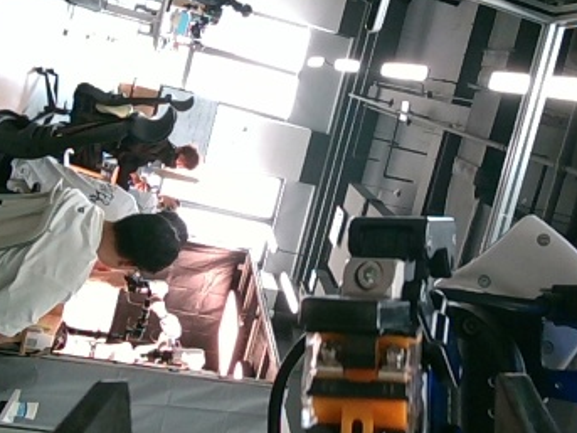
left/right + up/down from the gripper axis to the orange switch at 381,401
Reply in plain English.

The alignment correction needed for the orange switch at 381,401 in the tool frame is 1.9 cm to the right and 4.8 cm down.

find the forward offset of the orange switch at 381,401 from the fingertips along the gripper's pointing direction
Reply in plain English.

Projected onto the approach axis, the distance from the fingertips to the orange switch at 381,401 comes to 9.3 cm.

